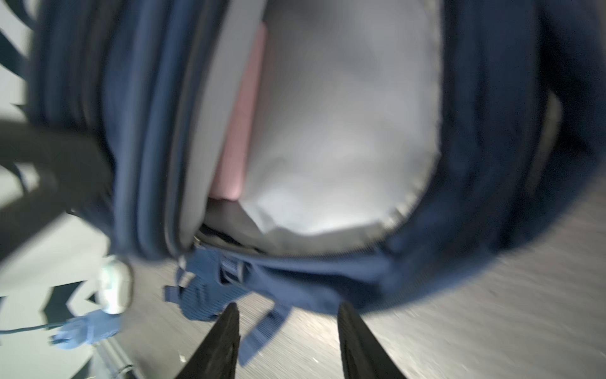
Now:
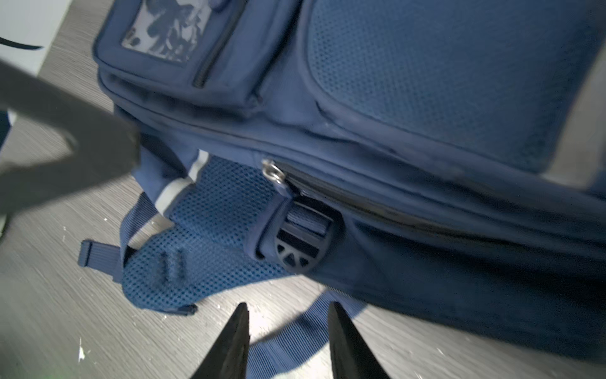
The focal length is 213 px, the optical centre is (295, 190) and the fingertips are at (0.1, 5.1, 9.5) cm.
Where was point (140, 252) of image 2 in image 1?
[186, 289]
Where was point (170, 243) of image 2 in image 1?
[198, 282]
